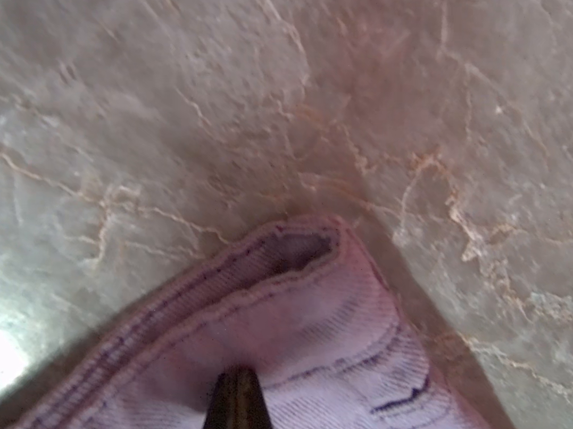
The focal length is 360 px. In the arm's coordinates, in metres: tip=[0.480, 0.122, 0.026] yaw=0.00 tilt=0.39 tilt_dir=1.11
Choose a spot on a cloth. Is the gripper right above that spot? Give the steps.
Cloth: at (288, 308)
Going straight down, the gripper lands at: (231, 365)
Offset right in the picture ≈ 0.014 m
Offset up in the picture ≈ 0.019 m
Picture right, in the arm's axes = (cos(yaw), sin(yaw)) = (cos(0.00), sin(0.00)) = (1.000, 0.000)
Picture up, in the arm's axes = (-sin(yaw), cos(yaw)) = (0.000, 1.000)
Move = offset right × picture right + offset up × picture up = 0.014 × (1.000, 0.000) + 0.019 × (0.000, 1.000) = (0.014, 0.019) m
Target = tip + move = (0.480, 0.122) + (0.014, 0.019) = (0.494, 0.141) m
Length of the move = √(0.014² + 0.019²) = 0.024 m
Lined up (within 0.02 m)? 0.024 ≥ 0.02, so no
